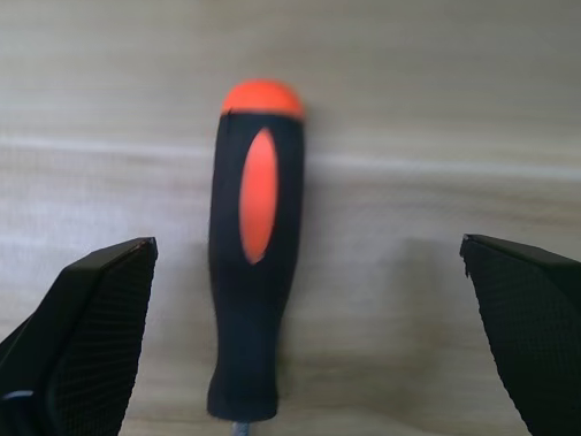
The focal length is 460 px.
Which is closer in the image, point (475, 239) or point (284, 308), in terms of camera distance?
point (475, 239)

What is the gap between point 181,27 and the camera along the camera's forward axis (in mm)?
145

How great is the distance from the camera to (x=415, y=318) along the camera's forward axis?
0.134 metres

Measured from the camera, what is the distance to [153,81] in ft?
0.468

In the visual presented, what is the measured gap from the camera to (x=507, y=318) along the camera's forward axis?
87 mm

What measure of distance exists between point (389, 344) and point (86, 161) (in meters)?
0.109

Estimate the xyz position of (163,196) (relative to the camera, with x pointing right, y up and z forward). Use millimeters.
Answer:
(-39, 7, 139)

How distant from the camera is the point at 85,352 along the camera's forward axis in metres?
0.065

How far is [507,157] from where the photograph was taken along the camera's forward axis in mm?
142

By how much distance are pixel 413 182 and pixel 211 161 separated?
0.063 metres

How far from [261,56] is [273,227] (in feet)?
0.192

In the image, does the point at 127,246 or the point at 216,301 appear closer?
the point at 127,246

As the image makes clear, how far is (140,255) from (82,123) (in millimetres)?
71

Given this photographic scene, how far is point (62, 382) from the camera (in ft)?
0.195

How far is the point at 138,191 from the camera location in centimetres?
14.0

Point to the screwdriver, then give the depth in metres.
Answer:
(250, 254), 0.120 metres

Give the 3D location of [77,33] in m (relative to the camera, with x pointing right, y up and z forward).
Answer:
(-0.070, 0.061, 0.145)

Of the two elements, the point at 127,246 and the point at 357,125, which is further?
the point at 357,125
